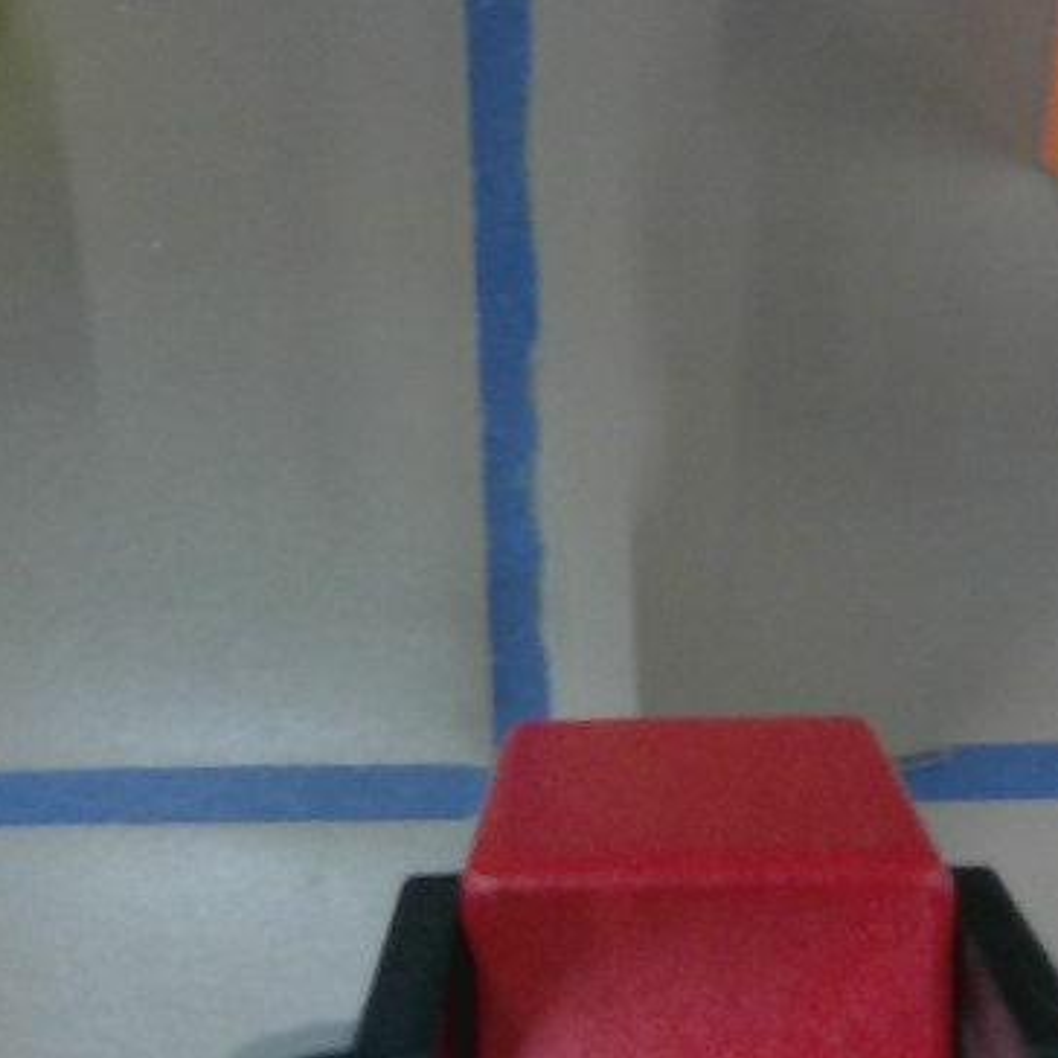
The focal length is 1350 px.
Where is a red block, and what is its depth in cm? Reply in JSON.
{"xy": [710, 905], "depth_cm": 13.2}
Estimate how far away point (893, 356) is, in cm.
21.2
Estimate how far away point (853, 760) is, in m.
0.162
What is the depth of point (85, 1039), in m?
0.238
